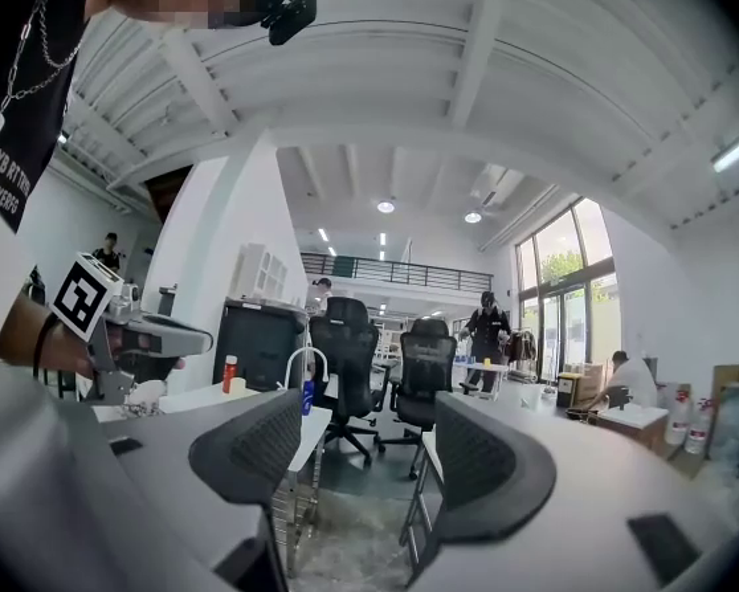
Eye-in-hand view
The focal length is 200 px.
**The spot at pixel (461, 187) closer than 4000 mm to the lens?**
nope

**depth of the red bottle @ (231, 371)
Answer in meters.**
0.957 m

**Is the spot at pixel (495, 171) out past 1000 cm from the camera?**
nope

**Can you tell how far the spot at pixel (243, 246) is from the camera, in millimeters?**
2442 mm

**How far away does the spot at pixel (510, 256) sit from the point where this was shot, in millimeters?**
6115 mm

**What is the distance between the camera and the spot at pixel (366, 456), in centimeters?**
120.4 cm

